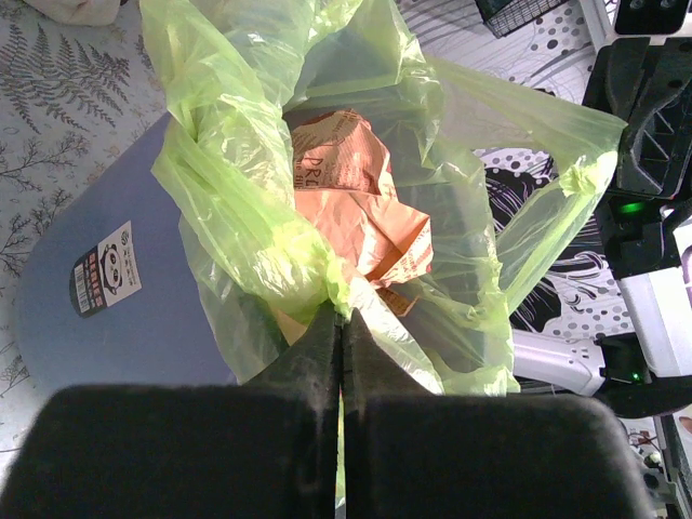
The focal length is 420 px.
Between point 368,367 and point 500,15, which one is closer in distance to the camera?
point 368,367

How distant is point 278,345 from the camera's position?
0.136 meters

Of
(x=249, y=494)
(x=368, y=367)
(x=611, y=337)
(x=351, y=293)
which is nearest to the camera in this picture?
(x=249, y=494)

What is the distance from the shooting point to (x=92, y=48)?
16.23 inches

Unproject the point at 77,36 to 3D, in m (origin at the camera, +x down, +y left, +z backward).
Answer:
(-0.223, 0.261, -0.403)

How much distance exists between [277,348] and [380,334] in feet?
0.119

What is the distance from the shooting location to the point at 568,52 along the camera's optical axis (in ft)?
2.338

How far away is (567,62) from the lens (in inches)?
28.24

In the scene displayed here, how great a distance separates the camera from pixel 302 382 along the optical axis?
0.257 ft

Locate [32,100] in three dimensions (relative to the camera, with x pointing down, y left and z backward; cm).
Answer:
(-14.1, 26.7, -35.3)

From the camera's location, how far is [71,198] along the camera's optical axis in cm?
35.9

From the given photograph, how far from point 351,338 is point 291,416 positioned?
67 millimetres

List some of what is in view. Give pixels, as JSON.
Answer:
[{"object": "trash bag", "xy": [243, 207]}, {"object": "small label", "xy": [106, 283]}]

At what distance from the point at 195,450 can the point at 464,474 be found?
20 millimetres

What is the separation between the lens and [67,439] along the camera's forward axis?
0.031 metres

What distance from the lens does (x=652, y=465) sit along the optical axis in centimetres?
67.9
